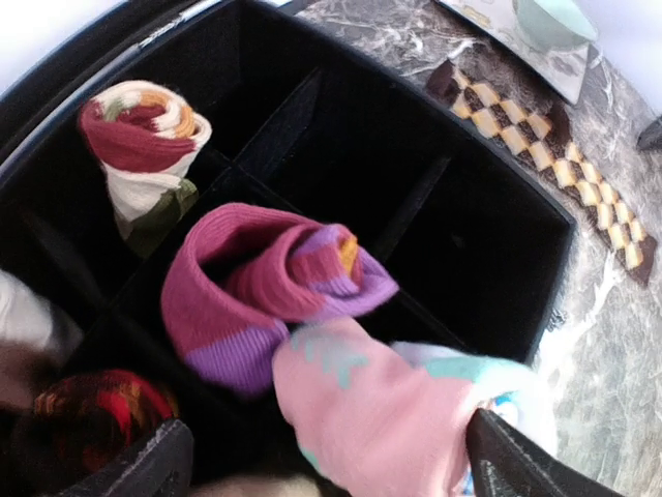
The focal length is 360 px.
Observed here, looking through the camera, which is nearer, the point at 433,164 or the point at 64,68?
the point at 64,68

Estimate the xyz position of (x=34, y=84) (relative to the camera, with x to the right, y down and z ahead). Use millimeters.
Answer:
(-133, -76, 114)

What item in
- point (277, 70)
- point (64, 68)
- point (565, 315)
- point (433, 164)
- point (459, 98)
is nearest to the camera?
point (64, 68)

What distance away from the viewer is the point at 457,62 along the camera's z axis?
292 mm

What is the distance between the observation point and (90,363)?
12.1 centimetres

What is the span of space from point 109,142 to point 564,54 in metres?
0.496

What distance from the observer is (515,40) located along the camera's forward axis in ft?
1.042

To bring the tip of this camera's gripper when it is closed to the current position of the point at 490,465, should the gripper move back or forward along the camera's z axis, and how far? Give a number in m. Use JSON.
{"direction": "back", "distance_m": 0.018}

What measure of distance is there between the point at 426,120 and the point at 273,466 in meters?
0.176

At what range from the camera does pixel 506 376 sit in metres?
0.095

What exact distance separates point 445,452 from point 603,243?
299 millimetres

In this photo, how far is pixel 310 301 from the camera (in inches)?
4.42

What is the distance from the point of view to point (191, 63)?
7.00 inches

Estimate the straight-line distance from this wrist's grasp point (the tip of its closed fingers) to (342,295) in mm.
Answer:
48

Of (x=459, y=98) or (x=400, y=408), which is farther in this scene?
(x=459, y=98)

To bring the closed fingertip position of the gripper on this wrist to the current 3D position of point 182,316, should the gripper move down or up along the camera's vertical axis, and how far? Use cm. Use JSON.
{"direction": "up", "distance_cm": 2.9}

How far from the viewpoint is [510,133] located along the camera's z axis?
0.271 metres

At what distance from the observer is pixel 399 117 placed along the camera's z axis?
17.9cm

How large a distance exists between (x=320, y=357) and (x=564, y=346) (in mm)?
213

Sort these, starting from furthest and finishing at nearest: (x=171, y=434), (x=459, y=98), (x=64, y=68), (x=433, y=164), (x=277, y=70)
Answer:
(x=459, y=98)
(x=277, y=70)
(x=433, y=164)
(x=64, y=68)
(x=171, y=434)

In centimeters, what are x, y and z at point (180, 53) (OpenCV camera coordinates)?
(-7.8, -10.8, 16.5)

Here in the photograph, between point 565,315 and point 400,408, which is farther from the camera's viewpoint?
point 565,315

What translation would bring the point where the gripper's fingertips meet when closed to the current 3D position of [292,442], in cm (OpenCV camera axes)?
(-1.5, 2.3, 3.6)

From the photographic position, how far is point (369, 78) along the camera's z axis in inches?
6.70

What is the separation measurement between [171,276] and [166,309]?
0.018 meters

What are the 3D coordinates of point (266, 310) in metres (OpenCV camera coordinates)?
(-0.020, 0.021, 0.122)

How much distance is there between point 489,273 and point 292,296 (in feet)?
0.488
